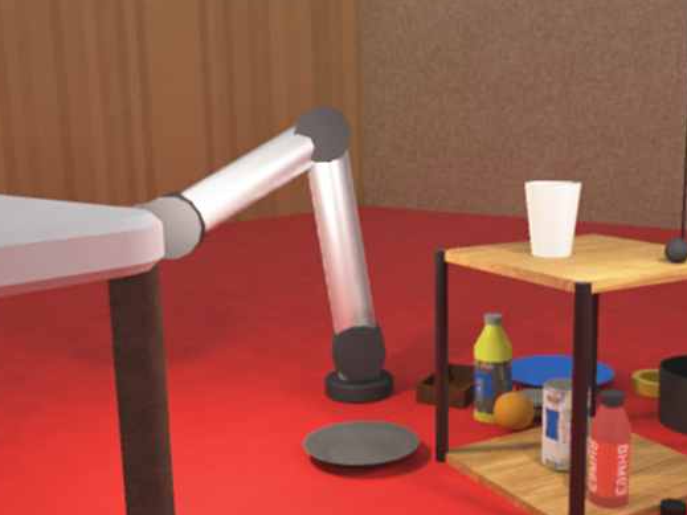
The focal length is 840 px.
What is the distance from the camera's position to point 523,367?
5.509 ft

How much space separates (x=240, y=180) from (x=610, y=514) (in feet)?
2.54

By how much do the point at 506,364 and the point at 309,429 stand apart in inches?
13.78

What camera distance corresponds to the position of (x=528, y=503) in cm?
107.3

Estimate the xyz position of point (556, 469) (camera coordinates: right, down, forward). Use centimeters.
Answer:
(30.2, 30.1, 116.3)

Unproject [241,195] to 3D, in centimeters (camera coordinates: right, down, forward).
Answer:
(-16.8, -10.3, 140.5)

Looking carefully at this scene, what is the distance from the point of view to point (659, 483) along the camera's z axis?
1113 millimetres

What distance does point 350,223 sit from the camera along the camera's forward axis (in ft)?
4.94

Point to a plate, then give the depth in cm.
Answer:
[360,444], 132.5 cm

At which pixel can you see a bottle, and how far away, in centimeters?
[610, 453], 103.6 centimeters

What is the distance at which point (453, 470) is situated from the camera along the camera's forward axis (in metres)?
1.22

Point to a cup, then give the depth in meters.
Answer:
(552, 216), 1.106 meters

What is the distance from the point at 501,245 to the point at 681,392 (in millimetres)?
399

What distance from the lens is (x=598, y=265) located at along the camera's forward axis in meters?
1.05

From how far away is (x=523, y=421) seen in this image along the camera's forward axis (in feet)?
4.40

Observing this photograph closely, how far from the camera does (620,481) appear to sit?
3.418ft

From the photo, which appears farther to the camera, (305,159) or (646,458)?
(305,159)

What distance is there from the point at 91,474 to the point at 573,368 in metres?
0.73
